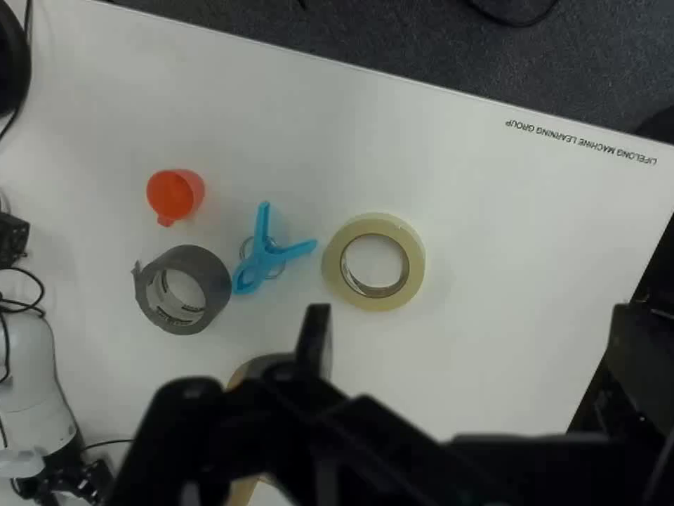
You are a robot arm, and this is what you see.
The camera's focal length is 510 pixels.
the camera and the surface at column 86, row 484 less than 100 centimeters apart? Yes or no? yes
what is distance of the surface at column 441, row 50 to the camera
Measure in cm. 124.5 centimeters
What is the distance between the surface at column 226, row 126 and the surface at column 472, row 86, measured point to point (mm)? 856 millimeters
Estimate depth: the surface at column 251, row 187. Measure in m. 0.614 meters
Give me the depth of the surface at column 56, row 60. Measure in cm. 60.2 centimeters
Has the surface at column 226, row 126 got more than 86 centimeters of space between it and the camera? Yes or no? no
